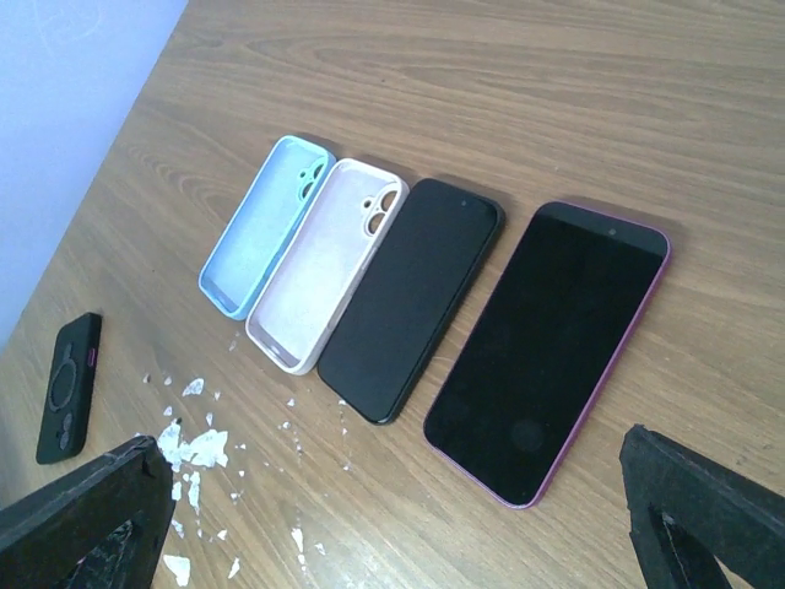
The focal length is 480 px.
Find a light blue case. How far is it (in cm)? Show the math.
Position in the image: (254, 239)
Opposite edges: (216, 306), (311, 143)
Apparent size = sqrt((311 - 216)^2 + (306 - 143)^2) = 189 px
Physical size: about 15.3 cm
Distance = focal length * physical size / apparent size = 480 * 15.3 / 189 = 38.9 cm
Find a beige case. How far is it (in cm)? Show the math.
Position in the image: (303, 300)
Opposite edges: (271, 358), (375, 167)
Apparent size = sqrt((375 - 271)^2 + (358 - 167)^2) = 217 px
Physical size: about 15.4 cm
Distance = focal length * physical size / apparent size = 480 * 15.4 / 217 = 34.1 cm
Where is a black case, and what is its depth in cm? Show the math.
Position in the image: (71, 374)
Opposite edges: (58, 461), (80, 317)
Apparent size = sqrt((80 - 58)^2 + (461 - 317)^2) = 146 px
Physical size: about 14.9 cm
Distance = focal length * physical size / apparent size = 480 * 14.9 / 146 = 49.0 cm
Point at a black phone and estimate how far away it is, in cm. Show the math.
Position in the image: (421, 273)
Opposite edges: (349, 402), (466, 191)
Apparent size = sqrt((466 - 349)^2 + (402 - 191)^2) = 241 px
Physical size: about 14.5 cm
Distance = focal length * physical size / apparent size = 480 * 14.5 / 241 = 28.9 cm
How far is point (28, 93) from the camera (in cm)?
60.7
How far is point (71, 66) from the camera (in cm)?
62.4
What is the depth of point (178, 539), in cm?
35.1
